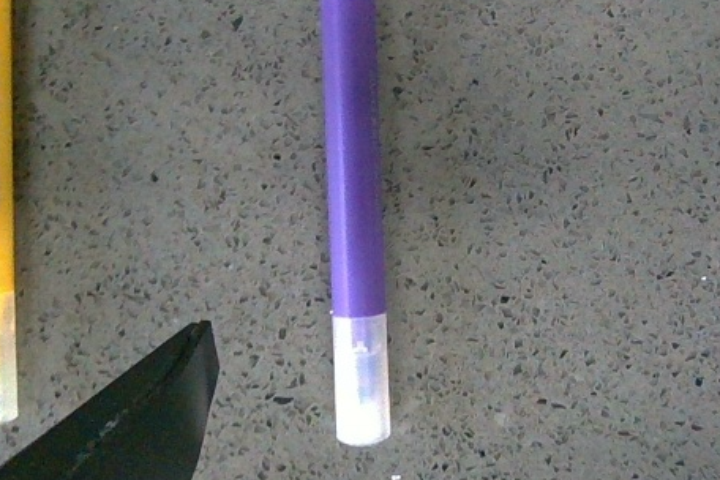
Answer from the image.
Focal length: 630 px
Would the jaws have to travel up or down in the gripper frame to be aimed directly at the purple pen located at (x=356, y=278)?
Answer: down
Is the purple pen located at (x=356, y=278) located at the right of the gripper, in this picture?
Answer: no
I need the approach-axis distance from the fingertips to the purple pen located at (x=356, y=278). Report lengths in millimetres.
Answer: 62 mm
